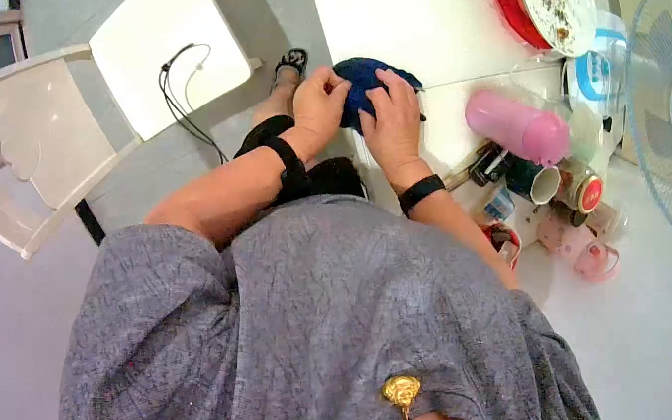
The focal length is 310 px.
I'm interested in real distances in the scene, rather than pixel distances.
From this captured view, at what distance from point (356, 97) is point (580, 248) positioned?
576mm

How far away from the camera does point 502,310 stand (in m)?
0.22

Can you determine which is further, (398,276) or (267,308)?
(398,276)

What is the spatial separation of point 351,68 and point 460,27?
20.5 centimetres

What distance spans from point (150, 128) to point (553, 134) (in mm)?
900

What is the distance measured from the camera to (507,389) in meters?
0.16

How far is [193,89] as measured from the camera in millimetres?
694

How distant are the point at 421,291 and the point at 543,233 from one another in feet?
2.09

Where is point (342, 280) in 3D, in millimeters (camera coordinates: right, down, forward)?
(4, 46, 199)

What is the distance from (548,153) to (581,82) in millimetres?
296

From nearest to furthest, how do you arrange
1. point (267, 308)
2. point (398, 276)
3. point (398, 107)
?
point (267, 308) → point (398, 276) → point (398, 107)

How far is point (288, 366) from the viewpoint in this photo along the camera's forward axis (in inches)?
5.89

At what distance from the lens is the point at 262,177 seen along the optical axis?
0.35 meters

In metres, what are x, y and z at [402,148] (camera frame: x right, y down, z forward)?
(0.093, -0.086, 0.415)

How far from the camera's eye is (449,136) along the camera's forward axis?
504 mm

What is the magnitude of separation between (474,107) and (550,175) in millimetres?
216

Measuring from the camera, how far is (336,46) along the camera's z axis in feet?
1.38

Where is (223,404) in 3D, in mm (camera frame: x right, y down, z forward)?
(-51, 88, 111)

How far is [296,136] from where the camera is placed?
0.39 meters

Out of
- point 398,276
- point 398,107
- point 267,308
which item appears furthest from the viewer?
point 398,107

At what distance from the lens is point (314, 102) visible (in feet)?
1.31

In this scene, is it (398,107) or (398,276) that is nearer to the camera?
(398,276)
